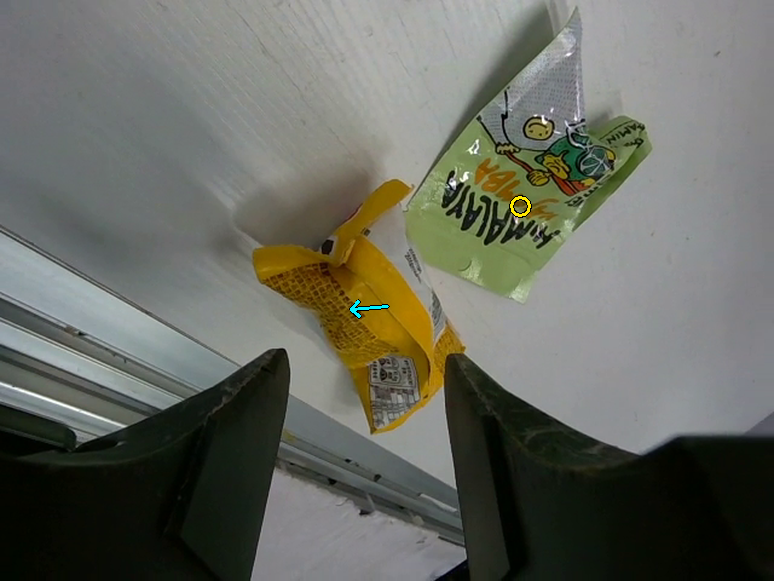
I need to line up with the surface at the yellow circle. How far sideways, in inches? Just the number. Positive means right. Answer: 2.6
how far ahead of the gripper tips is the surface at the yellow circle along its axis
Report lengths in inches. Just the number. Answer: 2.9
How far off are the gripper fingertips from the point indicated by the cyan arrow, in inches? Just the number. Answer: 0.6
